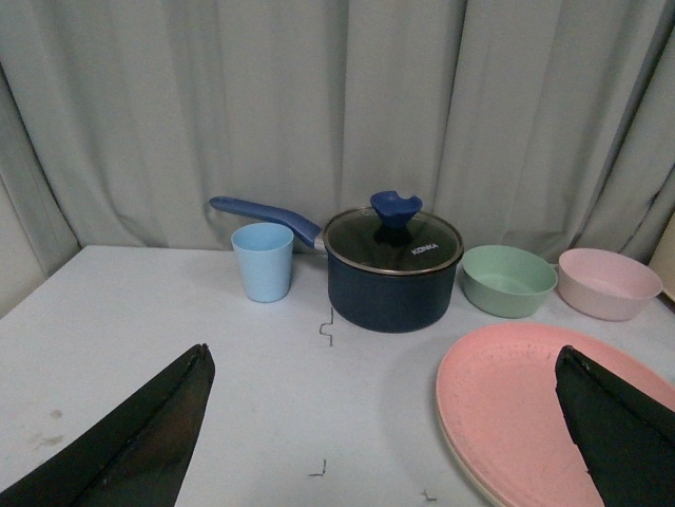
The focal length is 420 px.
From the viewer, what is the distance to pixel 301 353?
471mm

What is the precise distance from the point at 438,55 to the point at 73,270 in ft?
1.893

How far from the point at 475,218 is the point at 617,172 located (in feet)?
0.623

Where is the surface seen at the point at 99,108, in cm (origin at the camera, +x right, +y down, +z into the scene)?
(-30.0, -19.1, 52.7)

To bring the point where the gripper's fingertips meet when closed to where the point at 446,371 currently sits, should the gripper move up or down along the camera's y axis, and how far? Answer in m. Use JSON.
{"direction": "down", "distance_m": 0.087}

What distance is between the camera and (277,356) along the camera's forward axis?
1.528 feet

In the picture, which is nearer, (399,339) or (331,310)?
(399,339)

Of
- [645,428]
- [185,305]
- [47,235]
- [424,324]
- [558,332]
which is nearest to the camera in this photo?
[645,428]

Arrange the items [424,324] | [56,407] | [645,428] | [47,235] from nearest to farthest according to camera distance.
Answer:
1. [645,428]
2. [56,407]
3. [424,324]
4. [47,235]

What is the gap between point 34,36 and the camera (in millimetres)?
464

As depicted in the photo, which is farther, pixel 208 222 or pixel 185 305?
pixel 208 222

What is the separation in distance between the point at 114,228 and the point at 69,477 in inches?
25.66

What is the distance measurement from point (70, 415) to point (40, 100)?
1.231ft

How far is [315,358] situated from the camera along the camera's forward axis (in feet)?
1.519

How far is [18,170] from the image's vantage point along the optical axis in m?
0.533

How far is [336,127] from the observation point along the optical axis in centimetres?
52.6

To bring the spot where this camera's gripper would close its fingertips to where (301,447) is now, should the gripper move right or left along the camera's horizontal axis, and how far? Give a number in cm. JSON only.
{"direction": "left", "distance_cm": 4.0}

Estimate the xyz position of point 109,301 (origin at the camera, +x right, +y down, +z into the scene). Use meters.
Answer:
(-0.301, 0.055, 0.552)

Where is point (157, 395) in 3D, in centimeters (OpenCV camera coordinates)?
(-3.4, 2.6, 7.9)

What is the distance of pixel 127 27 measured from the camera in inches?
17.99

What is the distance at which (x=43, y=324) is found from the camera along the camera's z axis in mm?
512

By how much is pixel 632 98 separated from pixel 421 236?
306 mm

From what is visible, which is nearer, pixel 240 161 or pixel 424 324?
pixel 424 324

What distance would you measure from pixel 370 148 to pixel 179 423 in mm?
488

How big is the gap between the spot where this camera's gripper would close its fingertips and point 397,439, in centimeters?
30.7

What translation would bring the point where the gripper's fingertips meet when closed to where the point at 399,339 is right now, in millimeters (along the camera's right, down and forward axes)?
(64, 72, 392)

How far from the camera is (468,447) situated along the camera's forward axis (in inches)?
14.14
